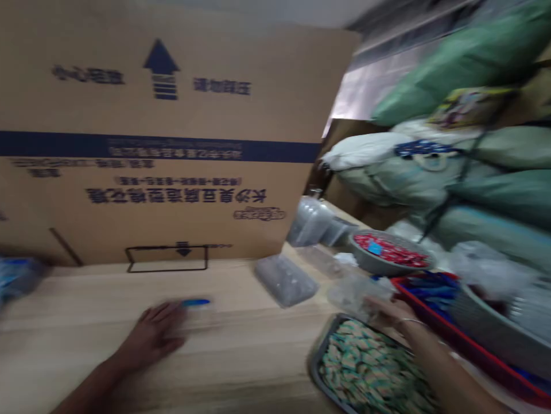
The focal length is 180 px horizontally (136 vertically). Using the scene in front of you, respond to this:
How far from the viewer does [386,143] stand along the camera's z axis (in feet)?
3.93

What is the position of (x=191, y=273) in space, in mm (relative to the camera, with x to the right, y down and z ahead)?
(-260, 278, 520)

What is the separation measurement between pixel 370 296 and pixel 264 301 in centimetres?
29.5

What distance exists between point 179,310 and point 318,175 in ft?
4.82

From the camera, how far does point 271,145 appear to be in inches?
15.32

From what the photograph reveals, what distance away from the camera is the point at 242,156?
380 millimetres

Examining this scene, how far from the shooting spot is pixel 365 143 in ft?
4.17

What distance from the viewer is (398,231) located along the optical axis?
1.17 m

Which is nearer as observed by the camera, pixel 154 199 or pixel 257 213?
pixel 154 199

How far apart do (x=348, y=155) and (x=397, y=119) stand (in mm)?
336

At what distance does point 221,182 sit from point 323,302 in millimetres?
498

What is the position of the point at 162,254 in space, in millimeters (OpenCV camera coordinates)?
(-347, 196, 496)

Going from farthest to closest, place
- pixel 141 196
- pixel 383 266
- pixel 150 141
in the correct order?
pixel 383 266
pixel 141 196
pixel 150 141

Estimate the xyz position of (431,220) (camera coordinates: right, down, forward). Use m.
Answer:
(0.666, 0.082, 1.019)

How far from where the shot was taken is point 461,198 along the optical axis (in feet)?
3.15

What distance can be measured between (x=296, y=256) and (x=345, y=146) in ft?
3.54

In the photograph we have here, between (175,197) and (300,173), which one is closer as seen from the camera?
(175,197)

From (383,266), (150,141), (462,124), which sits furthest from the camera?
(462,124)

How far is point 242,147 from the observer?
1.204ft

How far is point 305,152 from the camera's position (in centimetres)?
42.7

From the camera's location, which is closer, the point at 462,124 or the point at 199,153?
the point at 199,153

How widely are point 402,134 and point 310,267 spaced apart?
1.12 meters

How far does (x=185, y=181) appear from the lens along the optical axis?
0.38 m
